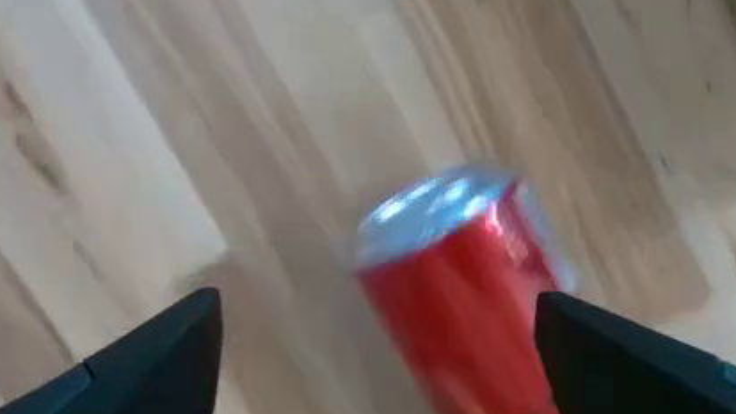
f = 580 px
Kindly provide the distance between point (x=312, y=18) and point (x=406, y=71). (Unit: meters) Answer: 0.042 m
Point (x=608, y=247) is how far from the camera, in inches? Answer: 9.5 in
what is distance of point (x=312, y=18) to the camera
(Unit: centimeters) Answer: 22.6 cm
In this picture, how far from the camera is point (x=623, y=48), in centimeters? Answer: 22.7 cm
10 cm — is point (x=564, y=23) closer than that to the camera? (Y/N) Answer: N
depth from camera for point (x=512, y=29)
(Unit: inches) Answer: 8.9 in
